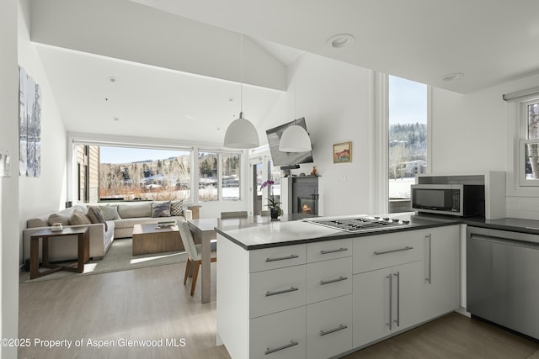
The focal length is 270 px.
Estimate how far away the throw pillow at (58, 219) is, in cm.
402.3
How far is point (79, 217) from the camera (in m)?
4.11
